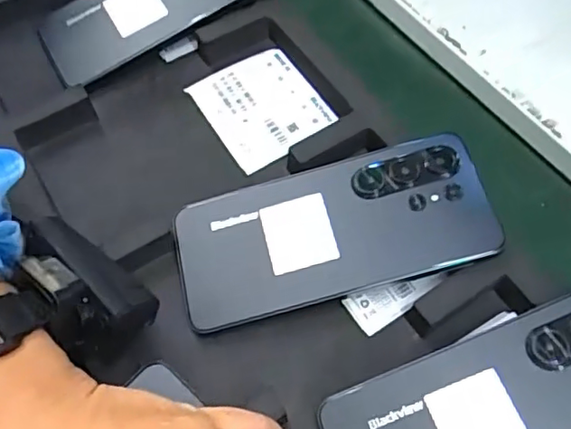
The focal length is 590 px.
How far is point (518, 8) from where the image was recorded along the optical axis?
1.428ft

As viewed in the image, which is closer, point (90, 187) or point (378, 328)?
point (378, 328)

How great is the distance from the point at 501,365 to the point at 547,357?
21 mm

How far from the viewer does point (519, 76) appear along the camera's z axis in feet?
1.291

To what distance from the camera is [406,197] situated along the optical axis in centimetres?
32.0

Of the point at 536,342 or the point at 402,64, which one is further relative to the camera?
the point at 402,64

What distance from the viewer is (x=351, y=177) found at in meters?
0.329

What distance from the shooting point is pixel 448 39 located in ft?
1.334

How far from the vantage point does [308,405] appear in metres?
0.293

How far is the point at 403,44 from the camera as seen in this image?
0.414m

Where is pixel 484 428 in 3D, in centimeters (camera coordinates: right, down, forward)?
(9.0, 9.7, 26.6)

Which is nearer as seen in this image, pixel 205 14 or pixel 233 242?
pixel 233 242

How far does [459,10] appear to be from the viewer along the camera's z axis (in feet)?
1.386

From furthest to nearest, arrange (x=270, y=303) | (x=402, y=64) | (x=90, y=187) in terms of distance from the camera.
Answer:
(x=402, y=64) > (x=90, y=187) > (x=270, y=303)

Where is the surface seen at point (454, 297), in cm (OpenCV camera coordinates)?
(8.6, 4.2, 30.0)

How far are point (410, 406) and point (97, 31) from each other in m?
0.320

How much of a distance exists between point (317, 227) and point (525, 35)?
0.743ft

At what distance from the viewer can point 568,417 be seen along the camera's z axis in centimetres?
26.3

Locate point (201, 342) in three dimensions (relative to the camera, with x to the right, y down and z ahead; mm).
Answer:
(-44, 68, 312)

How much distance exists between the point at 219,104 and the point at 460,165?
0.164 metres

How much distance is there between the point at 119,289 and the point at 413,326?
0.152 meters

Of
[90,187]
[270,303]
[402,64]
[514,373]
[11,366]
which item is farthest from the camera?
[402,64]

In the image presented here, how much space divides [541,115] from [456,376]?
0.601 feet
